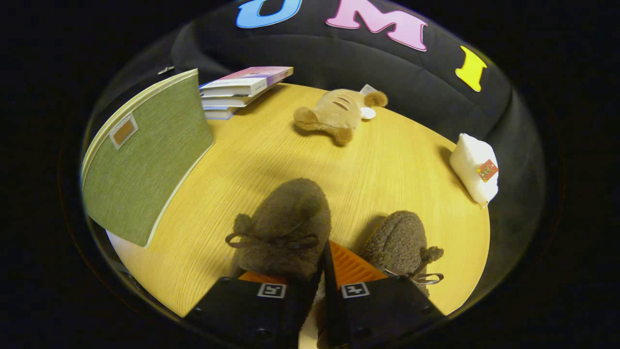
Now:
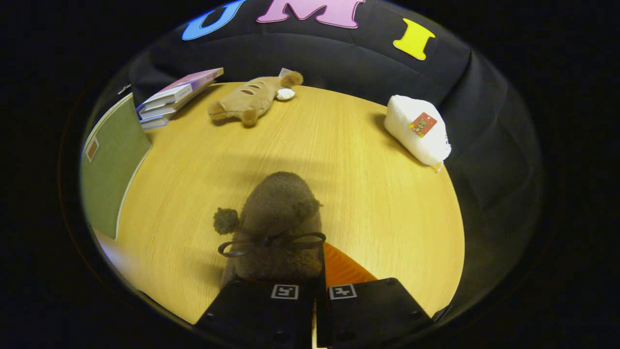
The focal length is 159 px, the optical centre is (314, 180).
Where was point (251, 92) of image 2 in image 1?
[344, 107]
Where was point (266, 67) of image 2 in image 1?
[338, 77]
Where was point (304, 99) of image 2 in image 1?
[383, 122]
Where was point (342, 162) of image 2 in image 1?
[425, 197]
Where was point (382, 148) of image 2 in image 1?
[448, 184]
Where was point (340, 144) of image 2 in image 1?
[422, 178]
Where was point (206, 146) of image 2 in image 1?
[293, 158]
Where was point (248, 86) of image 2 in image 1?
[338, 98]
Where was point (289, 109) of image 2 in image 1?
[372, 131]
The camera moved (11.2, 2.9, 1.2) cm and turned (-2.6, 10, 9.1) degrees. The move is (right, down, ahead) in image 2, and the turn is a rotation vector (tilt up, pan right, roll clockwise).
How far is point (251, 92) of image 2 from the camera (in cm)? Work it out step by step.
Match in image 1: (344, 107)
Lens distortion: too large to triangulate
Depth: about 26.0 cm
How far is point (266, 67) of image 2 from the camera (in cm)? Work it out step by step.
Match in image 1: (338, 77)
Lens distortion: too large to triangulate
Depth: about 42.9 cm
